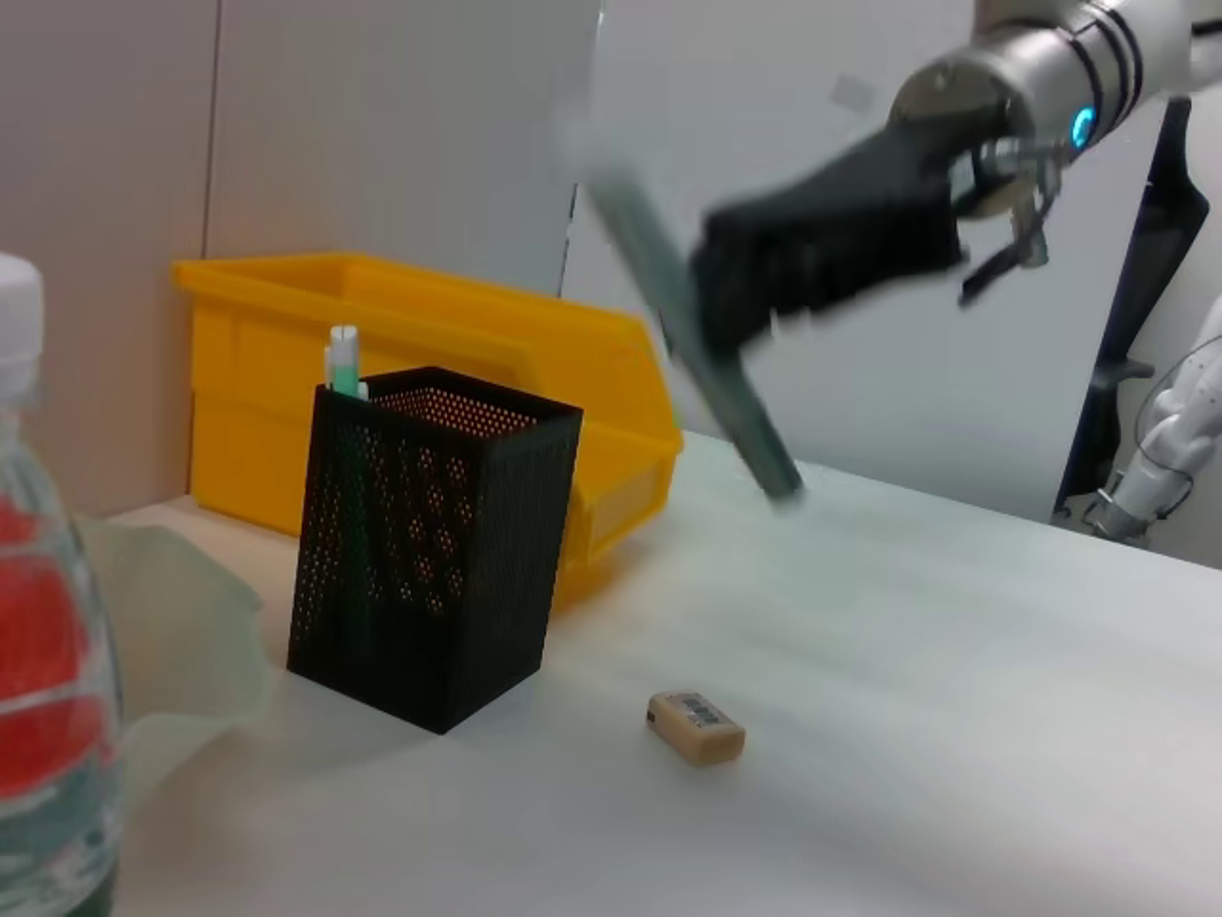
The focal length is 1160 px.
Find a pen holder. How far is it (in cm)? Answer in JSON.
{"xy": [440, 478], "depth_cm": 38.7}
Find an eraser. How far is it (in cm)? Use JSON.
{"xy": [694, 726], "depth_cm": 41.2}
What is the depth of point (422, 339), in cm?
49.5
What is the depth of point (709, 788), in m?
0.402
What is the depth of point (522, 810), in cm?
37.2
